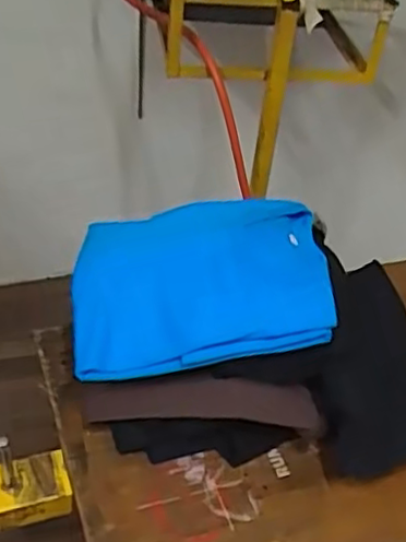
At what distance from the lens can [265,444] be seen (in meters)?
0.796

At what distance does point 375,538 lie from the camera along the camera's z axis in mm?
734

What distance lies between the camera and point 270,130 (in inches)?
55.21

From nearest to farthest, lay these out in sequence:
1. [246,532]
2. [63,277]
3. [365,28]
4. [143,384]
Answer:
[246,532] < [143,384] < [365,28] < [63,277]

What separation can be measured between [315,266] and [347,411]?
0.155 metres

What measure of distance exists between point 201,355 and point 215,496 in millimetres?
152

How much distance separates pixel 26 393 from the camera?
183.6 centimetres

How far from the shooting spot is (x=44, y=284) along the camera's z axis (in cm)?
226.8

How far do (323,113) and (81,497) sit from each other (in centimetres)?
103.7

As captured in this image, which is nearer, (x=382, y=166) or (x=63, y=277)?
(x=382, y=166)

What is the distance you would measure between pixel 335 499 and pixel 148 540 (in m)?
0.203

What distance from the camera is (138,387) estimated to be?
81.0 centimetres

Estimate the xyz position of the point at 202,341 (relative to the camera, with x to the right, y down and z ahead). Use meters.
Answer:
(-0.001, 0.072, 0.735)

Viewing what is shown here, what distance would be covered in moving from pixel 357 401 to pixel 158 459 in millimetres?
223

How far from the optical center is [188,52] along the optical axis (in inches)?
64.30

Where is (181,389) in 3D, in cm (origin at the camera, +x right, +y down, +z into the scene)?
(-2.4, 13.2, 80.7)

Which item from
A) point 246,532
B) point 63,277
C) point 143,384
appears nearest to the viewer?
point 246,532

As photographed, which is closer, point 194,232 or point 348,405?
point 348,405

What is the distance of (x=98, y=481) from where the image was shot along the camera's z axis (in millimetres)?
761

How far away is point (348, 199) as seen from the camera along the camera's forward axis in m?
1.652

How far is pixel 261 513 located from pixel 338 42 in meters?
1.067

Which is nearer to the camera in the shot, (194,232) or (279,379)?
(279,379)

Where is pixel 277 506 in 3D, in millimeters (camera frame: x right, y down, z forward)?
(78, 246, 752)
